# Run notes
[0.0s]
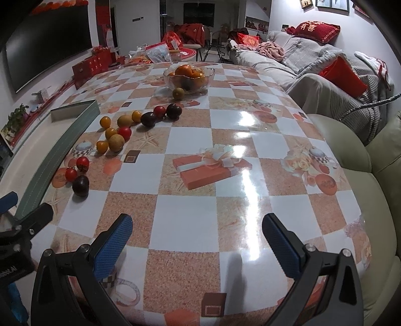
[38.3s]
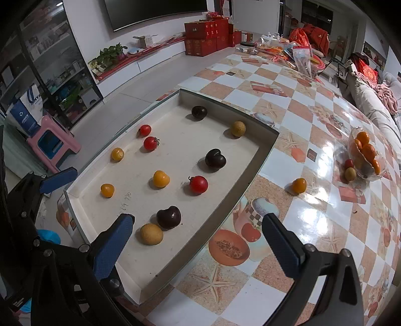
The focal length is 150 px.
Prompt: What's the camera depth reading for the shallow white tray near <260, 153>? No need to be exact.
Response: ~0.22 metres

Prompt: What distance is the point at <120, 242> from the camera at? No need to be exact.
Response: ~0.08 metres

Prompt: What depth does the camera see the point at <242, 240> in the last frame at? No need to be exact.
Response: ~0.17 metres

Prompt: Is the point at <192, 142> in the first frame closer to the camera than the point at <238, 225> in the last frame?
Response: no

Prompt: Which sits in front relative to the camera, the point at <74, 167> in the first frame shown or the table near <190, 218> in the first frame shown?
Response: the table near <190, 218> in the first frame shown

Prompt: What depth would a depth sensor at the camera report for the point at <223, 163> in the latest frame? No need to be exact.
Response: ~0.20 metres

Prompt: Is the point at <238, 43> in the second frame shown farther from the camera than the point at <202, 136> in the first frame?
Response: yes

